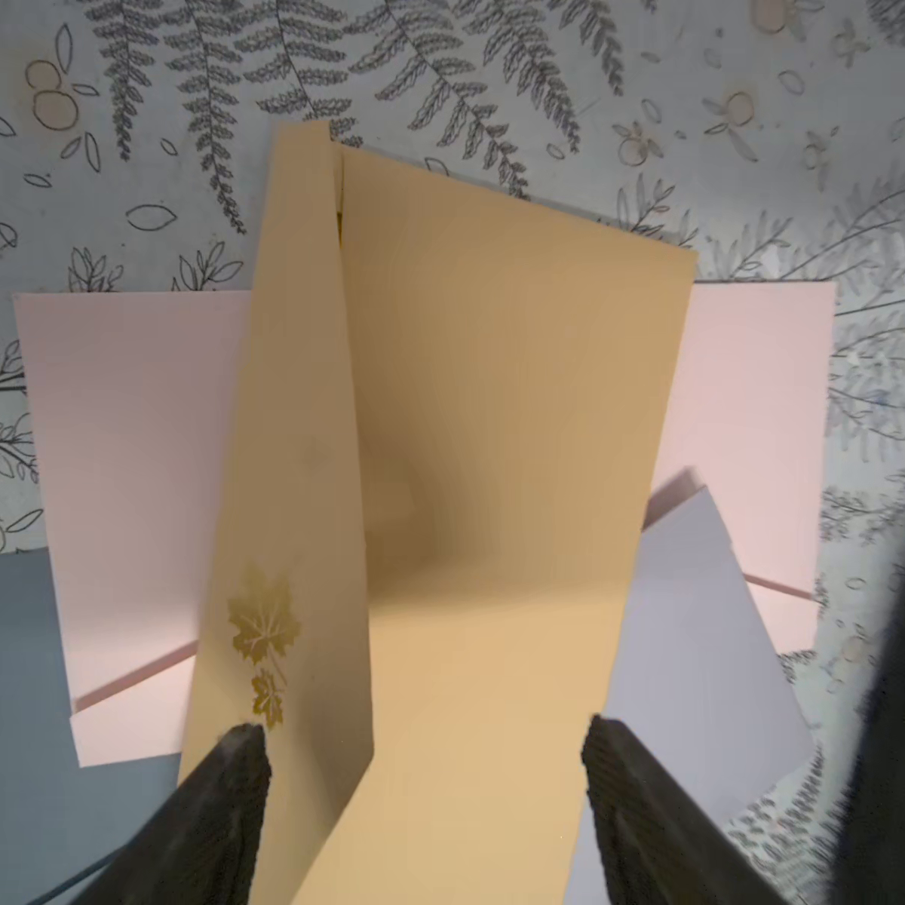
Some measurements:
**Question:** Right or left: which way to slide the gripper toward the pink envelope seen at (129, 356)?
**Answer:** Left.

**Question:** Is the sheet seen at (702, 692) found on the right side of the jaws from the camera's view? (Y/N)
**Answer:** Y.

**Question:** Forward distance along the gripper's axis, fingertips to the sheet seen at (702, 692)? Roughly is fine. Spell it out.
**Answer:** Five centimetres.

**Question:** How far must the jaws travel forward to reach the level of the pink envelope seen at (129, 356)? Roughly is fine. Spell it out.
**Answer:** Five centimetres.

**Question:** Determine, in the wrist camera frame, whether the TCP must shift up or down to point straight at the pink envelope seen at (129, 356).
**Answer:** Up.

